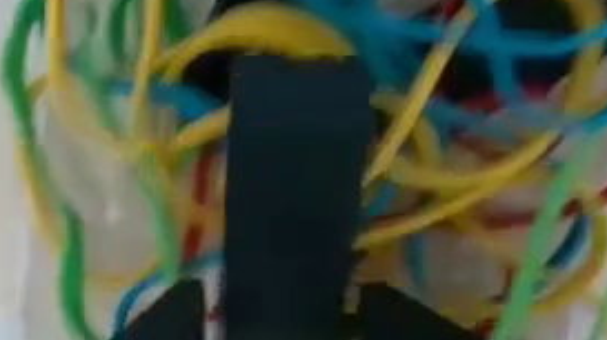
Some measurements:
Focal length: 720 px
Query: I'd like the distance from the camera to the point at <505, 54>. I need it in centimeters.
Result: ~11.4 cm
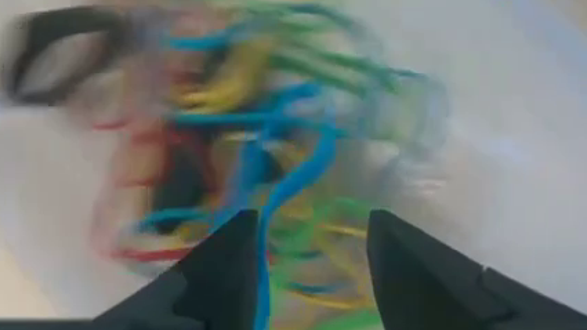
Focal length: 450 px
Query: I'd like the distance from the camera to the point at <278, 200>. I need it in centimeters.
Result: ~16.2 cm
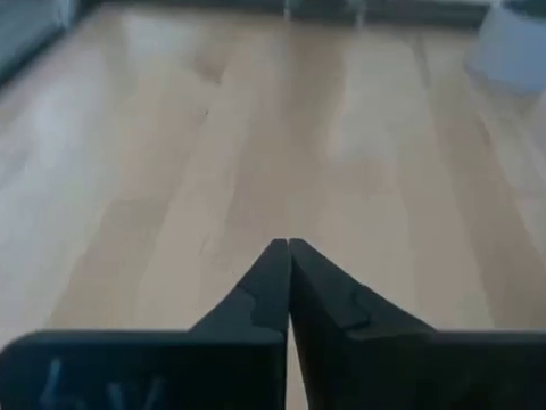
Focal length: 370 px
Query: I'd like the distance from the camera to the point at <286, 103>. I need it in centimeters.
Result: ~40.6 cm
